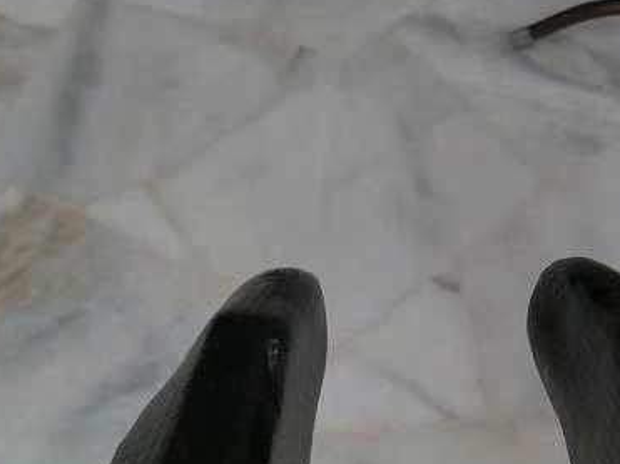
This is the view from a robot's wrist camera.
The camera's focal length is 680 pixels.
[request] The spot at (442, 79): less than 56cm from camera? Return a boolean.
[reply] false
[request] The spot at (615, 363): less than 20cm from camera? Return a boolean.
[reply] true
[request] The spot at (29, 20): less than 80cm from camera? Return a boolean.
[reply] false
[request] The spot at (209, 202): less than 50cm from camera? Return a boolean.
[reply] false
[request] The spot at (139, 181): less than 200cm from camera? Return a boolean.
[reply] true
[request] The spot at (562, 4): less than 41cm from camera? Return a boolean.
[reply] false
